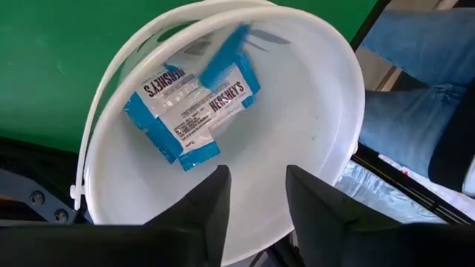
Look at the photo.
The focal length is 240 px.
Question: What's the planar correction from the current tool axis to the bar seen at column 225, row 55 (centimetres)? Positive means right and up.
Answer: -2.0, 5.1

Question: How far should I advance the hand so its fingertips are level with the bar seen at column 225, row 55 (centimetres)?
Answer: 8.0

Question: Identify whether the white bucket seen at column 319, row 148 is left or right of the gripper in the image.
Answer: right

Question: Along the approach direction, how far must the gripper still advance to reach the white bucket seen at column 319, row 148 (centimetres)?
Answer: 5.7

